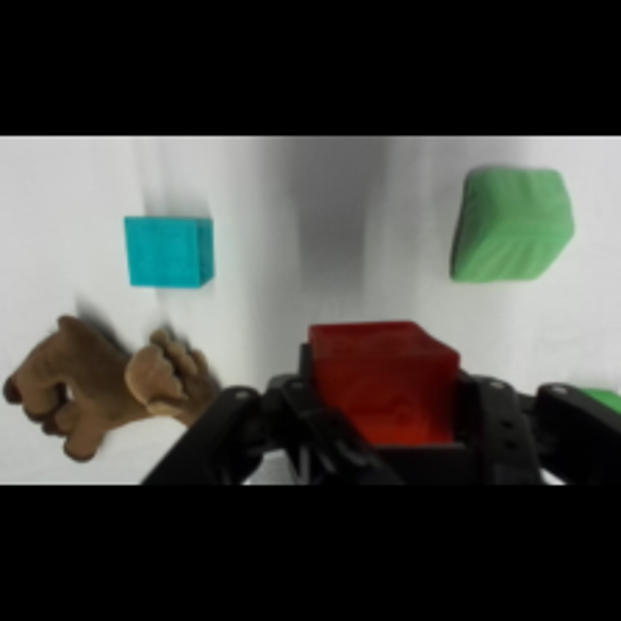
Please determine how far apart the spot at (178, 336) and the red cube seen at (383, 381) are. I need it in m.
0.266
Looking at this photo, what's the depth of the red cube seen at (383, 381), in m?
0.126
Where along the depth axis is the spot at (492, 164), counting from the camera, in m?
0.299
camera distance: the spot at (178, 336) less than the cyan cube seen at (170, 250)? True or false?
False
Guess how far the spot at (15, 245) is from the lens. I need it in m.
0.312
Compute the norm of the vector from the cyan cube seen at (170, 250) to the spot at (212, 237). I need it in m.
0.050
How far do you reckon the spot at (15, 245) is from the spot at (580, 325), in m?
0.554
